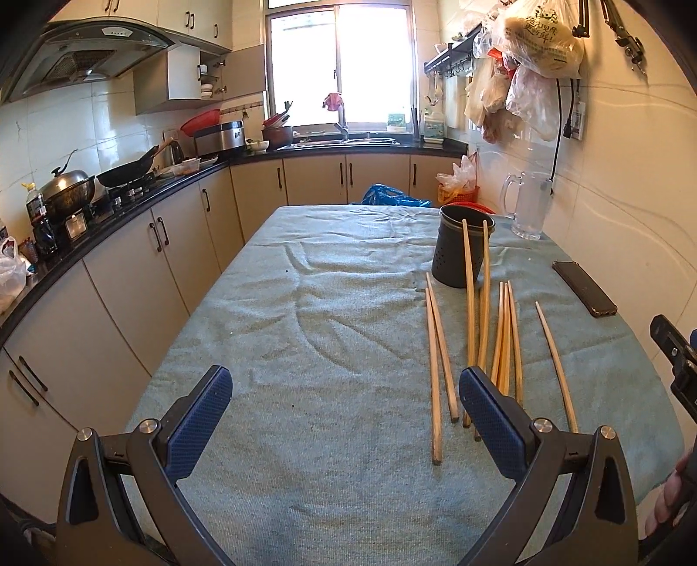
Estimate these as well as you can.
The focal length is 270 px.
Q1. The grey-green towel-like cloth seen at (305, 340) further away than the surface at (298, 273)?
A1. No

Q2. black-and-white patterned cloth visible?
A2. No

